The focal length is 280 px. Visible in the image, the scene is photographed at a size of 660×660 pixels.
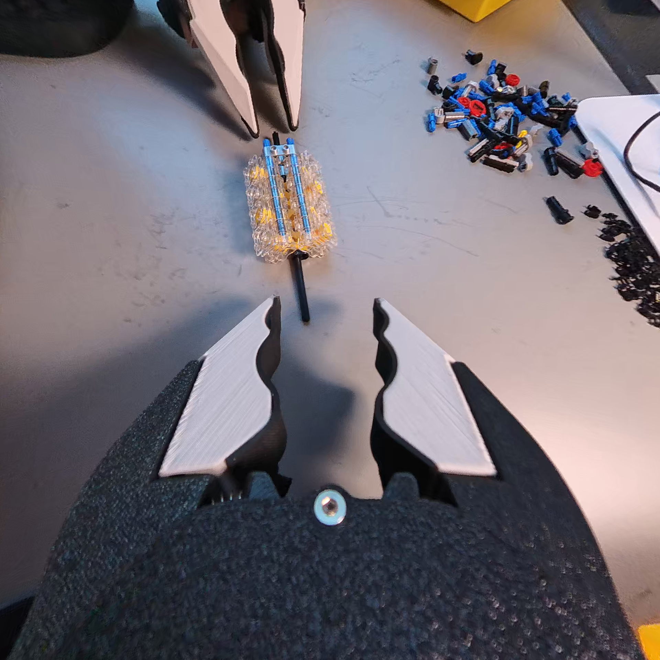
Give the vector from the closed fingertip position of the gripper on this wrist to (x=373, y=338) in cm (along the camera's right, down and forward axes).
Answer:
(2.7, 2.0, 1.9)

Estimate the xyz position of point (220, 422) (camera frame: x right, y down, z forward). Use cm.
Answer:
(-2.9, 2.4, 7.2)

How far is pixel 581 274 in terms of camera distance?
19.6cm

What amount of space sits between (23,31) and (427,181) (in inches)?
13.28

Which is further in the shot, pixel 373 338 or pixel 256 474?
pixel 373 338

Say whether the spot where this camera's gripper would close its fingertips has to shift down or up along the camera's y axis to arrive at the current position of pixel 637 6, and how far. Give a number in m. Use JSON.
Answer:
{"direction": "up", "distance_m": 0.356}

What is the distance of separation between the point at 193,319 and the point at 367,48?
30.0cm

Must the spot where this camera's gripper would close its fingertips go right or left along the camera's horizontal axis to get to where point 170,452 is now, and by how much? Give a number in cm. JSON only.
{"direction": "left", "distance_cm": 3.7}

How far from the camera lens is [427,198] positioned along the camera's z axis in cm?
20.9

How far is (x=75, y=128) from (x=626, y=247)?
419 millimetres

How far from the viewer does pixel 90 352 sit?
0.157 m

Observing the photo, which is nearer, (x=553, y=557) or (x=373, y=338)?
(x=553, y=557)

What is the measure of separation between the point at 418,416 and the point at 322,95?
28.0 centimetres

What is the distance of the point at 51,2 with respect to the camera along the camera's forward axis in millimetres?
220

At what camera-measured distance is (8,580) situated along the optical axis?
0.405 ft

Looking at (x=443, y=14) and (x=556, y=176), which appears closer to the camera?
(x=556, y=176)

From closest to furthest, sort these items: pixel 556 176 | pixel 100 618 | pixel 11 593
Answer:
pixel 100 618 → pixel 11 593 → pixel 556 176

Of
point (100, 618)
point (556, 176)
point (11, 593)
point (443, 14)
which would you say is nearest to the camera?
point (100, 618)

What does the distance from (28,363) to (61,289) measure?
4.5cm

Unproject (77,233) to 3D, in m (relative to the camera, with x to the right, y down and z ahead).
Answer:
(-0.164, -0.063, 0.181)

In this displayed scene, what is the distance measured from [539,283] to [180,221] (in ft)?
0.823

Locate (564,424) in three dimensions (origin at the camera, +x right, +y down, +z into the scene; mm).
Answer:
(138, 55, 162)

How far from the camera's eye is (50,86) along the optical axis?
0.719ft

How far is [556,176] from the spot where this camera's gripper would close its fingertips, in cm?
22.6

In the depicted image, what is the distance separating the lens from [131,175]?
19.8 centimetres

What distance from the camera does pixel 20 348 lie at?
0.510 ft

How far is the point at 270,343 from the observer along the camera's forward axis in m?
0.103
